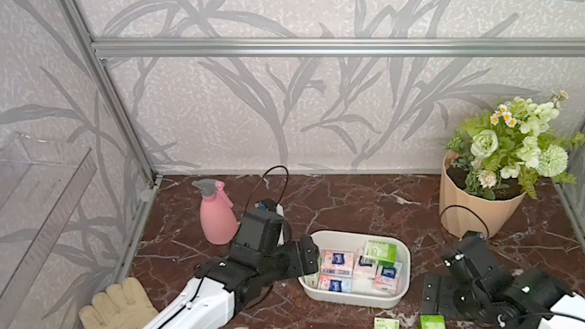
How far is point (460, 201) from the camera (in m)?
0.960
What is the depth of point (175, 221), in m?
1.124
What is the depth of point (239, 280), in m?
0.591
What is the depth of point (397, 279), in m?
0.989
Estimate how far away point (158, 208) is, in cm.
115.7
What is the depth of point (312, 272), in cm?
77.2
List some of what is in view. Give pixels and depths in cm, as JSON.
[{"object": "pink spray bottle", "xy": [219, 224], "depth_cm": 104.7}, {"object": "artificial green white flowers", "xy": [496, 146], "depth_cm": 89.7}]
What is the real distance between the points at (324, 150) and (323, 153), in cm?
1.2
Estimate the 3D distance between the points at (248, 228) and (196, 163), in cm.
67.4
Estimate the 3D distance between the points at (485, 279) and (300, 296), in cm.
49.7
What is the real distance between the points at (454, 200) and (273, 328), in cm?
49.0
